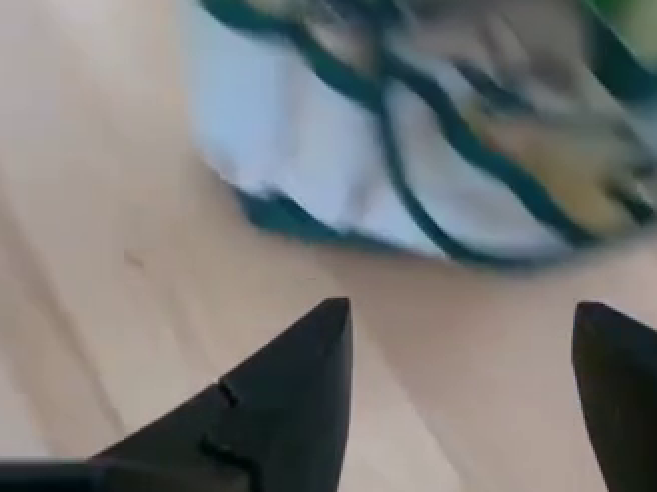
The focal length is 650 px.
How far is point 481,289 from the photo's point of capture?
0.923 feet

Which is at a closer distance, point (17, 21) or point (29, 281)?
point (29, 281)

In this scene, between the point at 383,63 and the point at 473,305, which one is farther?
the point at 473,305

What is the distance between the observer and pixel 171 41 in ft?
1.038

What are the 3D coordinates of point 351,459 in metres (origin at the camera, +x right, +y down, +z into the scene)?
(0.010, 0.080, 0.248)

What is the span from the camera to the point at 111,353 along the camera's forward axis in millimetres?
255

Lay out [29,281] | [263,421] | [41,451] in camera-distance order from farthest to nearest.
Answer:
[29,281]
[41,451]
[263,421]

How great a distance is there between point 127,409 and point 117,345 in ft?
0.080

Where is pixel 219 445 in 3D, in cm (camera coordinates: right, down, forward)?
(-1.0, 1.9, 6.3)

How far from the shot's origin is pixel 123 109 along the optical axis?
0.299 m

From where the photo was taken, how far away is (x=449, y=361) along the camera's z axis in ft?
0.876

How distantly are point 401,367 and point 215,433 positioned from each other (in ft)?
0.672

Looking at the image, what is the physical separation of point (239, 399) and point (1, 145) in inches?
9.99

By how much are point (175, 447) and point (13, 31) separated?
30.0 centimetres

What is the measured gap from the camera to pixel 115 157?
28.9 cm

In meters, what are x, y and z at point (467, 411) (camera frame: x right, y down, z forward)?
(0.056, 0.066, 0.259)

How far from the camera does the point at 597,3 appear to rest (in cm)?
24.2

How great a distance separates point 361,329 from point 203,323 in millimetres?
62

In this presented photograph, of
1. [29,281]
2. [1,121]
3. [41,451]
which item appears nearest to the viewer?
[41,451]

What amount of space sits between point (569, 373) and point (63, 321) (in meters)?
0.203

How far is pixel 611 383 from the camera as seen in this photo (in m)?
0.087

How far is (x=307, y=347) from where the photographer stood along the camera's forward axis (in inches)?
3.41

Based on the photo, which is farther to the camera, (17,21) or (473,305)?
(17,21)
